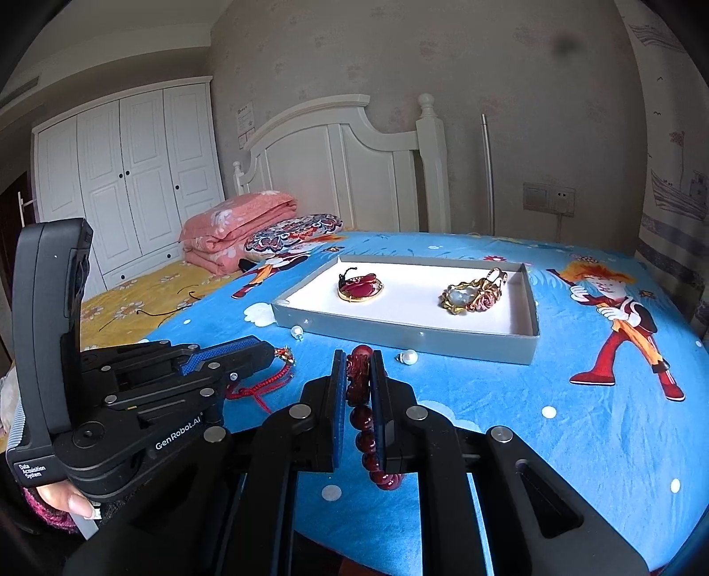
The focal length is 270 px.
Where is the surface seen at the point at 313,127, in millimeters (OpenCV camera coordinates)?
(-206, -782, 1111)

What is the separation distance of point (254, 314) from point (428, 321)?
245mm

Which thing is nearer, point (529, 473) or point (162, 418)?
point (529, 473)

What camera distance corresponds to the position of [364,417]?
0.381 ft

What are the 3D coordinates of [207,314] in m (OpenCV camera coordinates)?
(-0.248, 0.036, 0.406)

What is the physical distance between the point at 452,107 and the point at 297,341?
0.906 meters

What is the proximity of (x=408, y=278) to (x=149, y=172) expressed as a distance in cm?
231.5

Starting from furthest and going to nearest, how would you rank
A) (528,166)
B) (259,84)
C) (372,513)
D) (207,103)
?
(207,103) → (259,84) → (528,166) → (372,513)

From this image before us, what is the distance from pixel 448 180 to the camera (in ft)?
2.870

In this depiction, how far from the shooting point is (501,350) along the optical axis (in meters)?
0.214

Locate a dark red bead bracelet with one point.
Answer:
[364, 426]

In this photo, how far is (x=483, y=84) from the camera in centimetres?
62.5

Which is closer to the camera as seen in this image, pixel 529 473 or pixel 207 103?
pixel 529 473

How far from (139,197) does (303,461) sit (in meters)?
2.430

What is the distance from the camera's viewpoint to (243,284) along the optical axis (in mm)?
506

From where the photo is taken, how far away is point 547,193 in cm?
65.8

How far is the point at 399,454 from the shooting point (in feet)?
0.214

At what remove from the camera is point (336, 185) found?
3.866 ft
